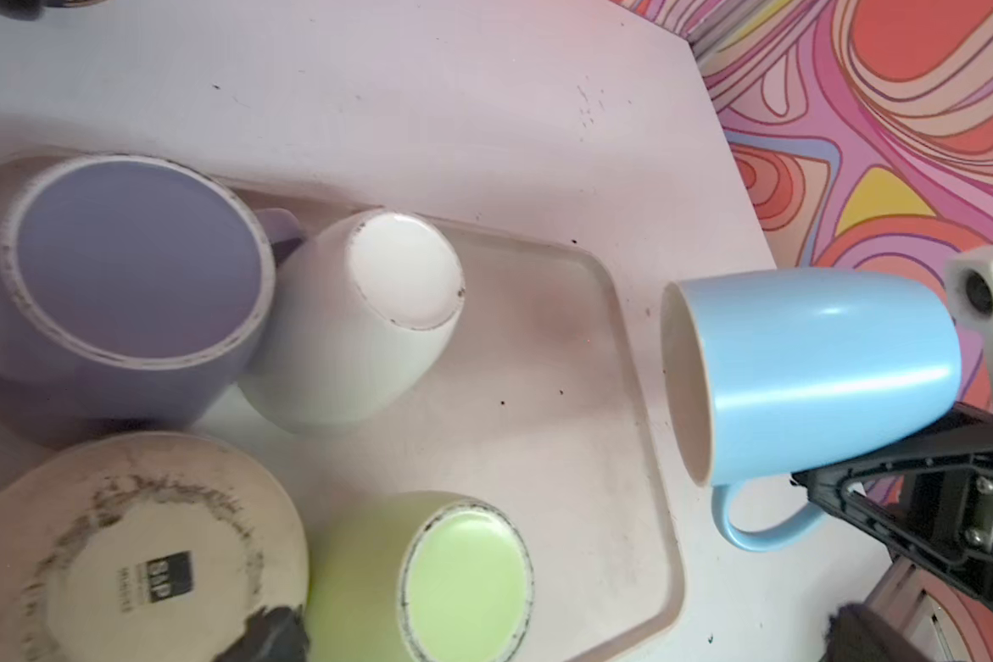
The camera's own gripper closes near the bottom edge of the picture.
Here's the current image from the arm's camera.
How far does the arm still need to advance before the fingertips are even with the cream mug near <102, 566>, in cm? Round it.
5 centimeters
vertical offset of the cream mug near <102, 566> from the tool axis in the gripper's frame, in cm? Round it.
4 centimeters down
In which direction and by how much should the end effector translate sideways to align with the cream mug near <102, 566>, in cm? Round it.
12 centimeters left
